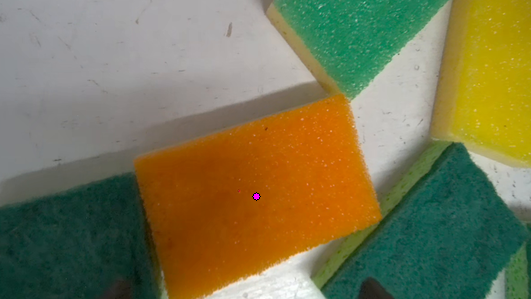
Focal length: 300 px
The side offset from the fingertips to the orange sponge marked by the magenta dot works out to 0.3 in to the right.
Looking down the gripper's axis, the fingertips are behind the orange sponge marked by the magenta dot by 2.3 in.
